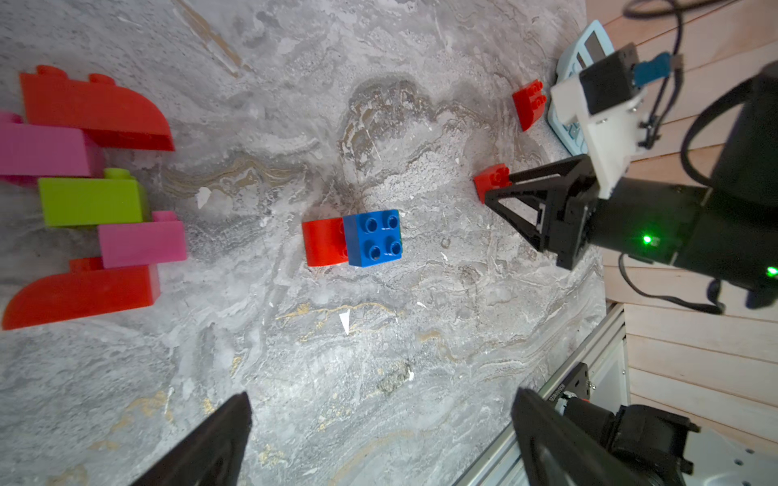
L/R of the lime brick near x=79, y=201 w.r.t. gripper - Left.
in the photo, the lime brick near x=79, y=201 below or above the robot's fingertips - Above.
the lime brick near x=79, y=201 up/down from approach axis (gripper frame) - Up by 5.2 centimeters.
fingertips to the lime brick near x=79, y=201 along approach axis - 5.4 centimeters.
